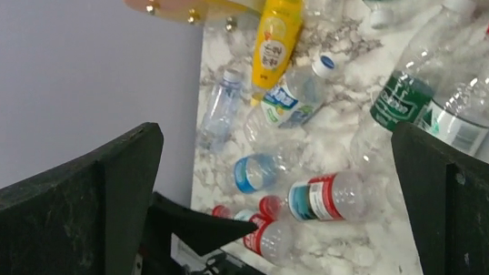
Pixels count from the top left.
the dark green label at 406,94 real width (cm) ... 4.7
